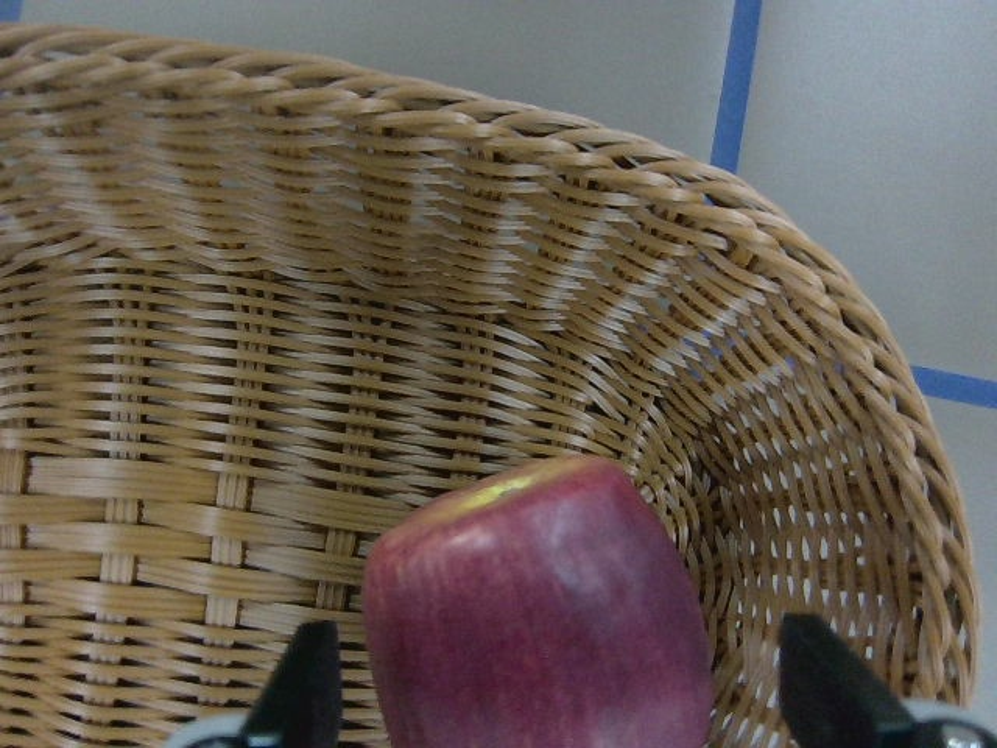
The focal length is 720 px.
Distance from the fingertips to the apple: 0.6 cm.
